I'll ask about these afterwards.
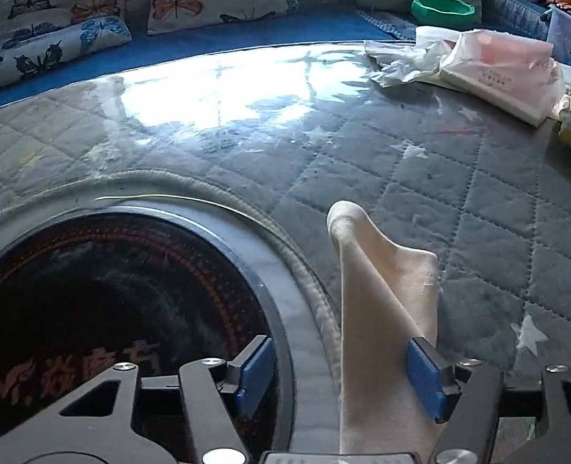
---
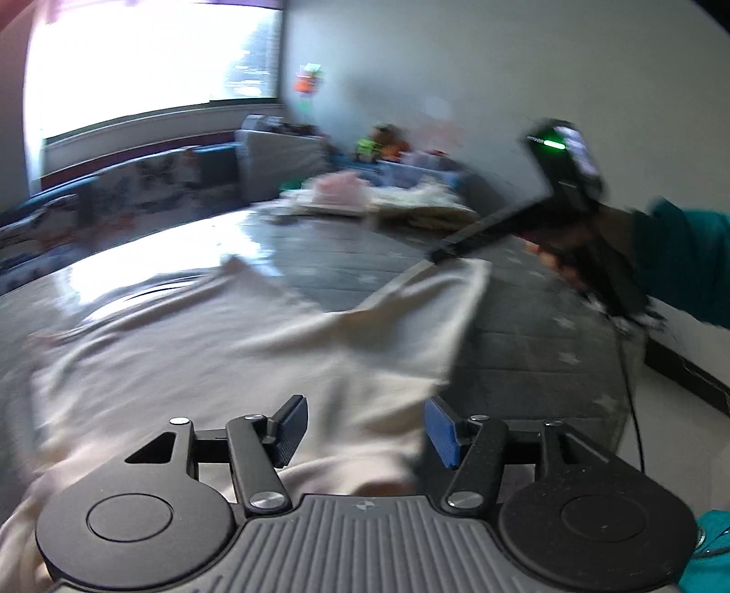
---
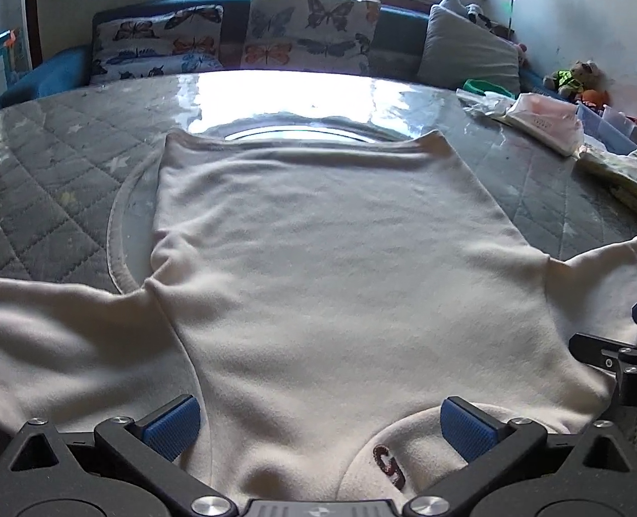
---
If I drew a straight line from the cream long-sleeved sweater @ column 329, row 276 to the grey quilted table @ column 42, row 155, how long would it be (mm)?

Approximately 347 mm.

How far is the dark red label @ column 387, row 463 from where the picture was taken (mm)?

Approximately 141 mm.

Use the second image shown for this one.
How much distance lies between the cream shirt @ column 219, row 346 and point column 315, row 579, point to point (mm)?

Approximately 266 mm.

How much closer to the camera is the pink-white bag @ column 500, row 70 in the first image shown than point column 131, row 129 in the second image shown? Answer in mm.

1410 mm.

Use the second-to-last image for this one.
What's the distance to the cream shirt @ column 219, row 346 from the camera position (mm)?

Approximately 275 mm.

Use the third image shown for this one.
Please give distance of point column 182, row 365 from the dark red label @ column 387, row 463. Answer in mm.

Approximately 109 mm.

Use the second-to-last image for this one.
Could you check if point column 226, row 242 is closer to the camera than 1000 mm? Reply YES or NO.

YES.

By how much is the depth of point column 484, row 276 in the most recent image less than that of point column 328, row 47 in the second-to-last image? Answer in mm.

1772 mm.

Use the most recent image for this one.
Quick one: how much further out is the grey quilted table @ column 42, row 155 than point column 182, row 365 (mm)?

Approximately 145 mm.

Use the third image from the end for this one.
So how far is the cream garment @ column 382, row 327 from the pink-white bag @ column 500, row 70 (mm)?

Approximately 308 mm.

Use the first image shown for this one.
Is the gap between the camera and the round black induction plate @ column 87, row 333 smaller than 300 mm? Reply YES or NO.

YES.

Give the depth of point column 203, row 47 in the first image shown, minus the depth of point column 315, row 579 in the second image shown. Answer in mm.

1151 mm.

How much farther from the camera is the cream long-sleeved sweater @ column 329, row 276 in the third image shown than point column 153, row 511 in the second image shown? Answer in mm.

182 mm.

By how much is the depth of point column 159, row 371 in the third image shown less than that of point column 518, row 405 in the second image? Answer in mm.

70 mm.

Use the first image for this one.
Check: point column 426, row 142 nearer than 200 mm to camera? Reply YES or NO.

NO.

